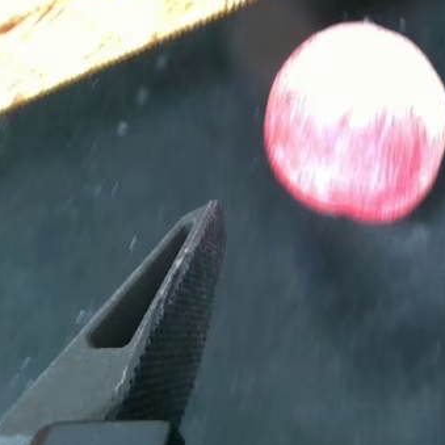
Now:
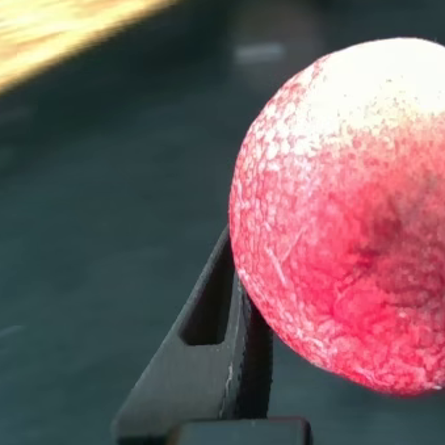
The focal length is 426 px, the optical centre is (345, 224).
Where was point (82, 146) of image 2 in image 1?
[220, 91]
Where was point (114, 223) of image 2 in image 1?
[239, 159]
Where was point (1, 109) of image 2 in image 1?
[161, 55]
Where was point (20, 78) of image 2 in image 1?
[179, 31]
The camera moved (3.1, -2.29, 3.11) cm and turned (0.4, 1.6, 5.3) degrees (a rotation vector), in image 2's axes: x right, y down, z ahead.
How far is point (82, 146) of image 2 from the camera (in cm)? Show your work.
Match in image 1: (220, 91)
Lens distortion: small
Corrected for the turn = (220, 91) rotated by (-0.4, -1.6, -5.3) degrees = (196, 106)
Shift in x = 196 − 82 = 114 px
Pixels from centre = 196 − 345 = -149 px
Depth = (focal length × move right − pixels from centre × move ahead) ÷ shift = (426 × 3.1 − (-149) × 3.11) ÷ 114 = (1320.6 − (-463.39)) ÷ 114 = 1783.99 ÷ 114 = 15.6 cm
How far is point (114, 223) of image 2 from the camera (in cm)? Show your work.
Match in image 1: (239, 159)
Lens distortion: small
Corrected for the turn = (239, 159) rotated by (-0.4, -1.6, -5.3) degrees = (221, 172)
Shift in x = 221 − 114 = 107 px
Pixels from centre = 221 − 345 = -124 px
Depth = (focal length × move right − pixels from centre × move ahead) ÷ shift = (426 × 3.1 − (-124) × 3.11) ÷ 107 = (1320.6 − (-385.64)) ÷ 107 = 1706.24 ÷ 107 = 15.9 cm
